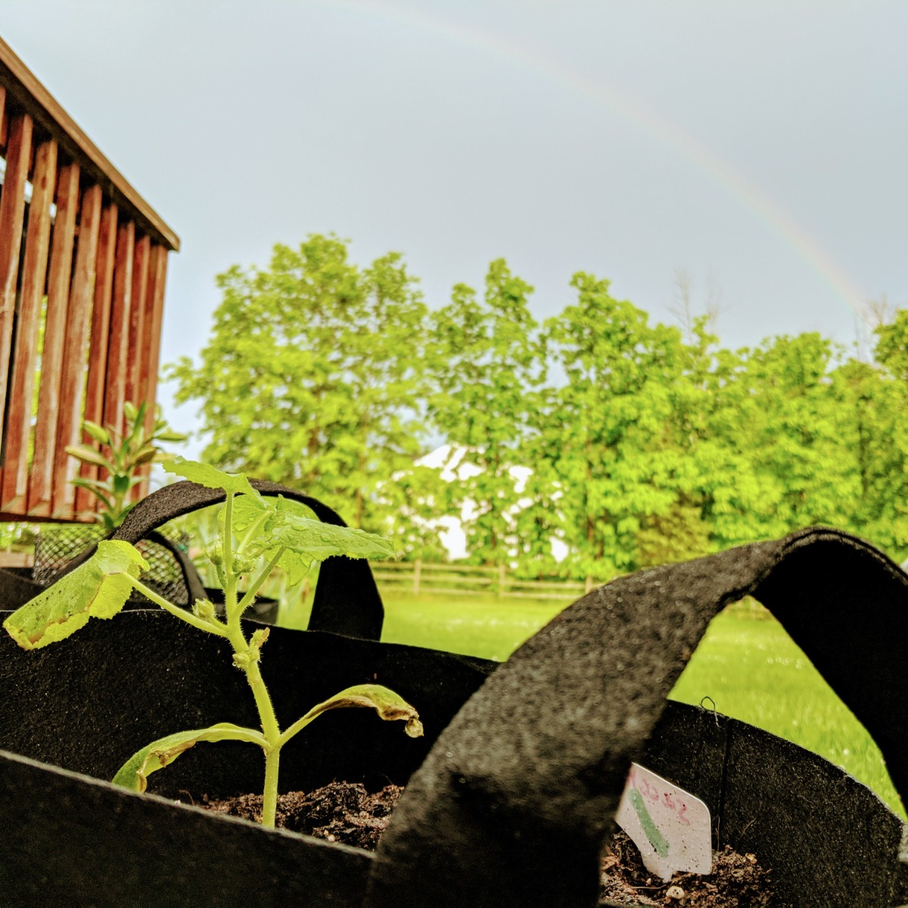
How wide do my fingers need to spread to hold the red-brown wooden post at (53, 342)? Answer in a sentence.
The red-brown wooden post at (53, 342) is approximately 0.04m in width.

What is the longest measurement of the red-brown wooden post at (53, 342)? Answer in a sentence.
The physical length of the red-brown wooden post at (53, 342) comes to roughly 0.76m.

